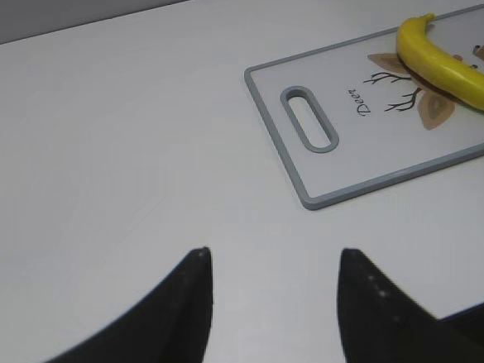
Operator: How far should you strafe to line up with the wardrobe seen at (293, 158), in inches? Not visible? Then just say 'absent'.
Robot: absent
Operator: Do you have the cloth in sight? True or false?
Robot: False
Operator: Where in the image do you see the board, and how far from the camera (in inches)? Not visible? Then just say 'absent'.
Robot: (372, 150), 16.5 inches
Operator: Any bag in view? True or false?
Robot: False
